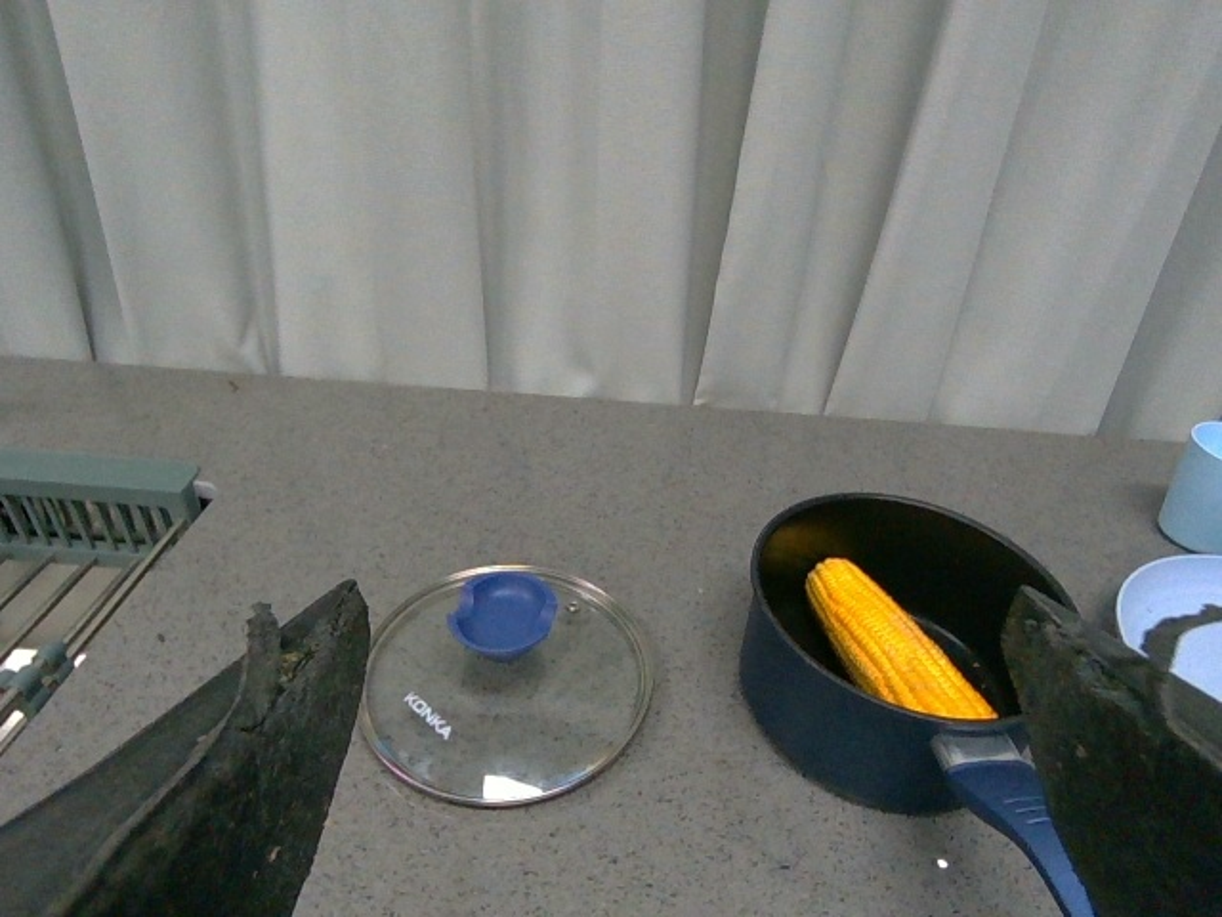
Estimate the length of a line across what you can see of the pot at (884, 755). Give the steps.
True span ≈ 16.3 cm
Edge pixels: (881, 808), (1017, 547)
Span in the image = √((1017 - 881)² + (808 - 547)²) = 294 px
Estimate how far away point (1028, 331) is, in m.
0.68
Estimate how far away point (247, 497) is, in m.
0.58
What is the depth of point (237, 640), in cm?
46.2
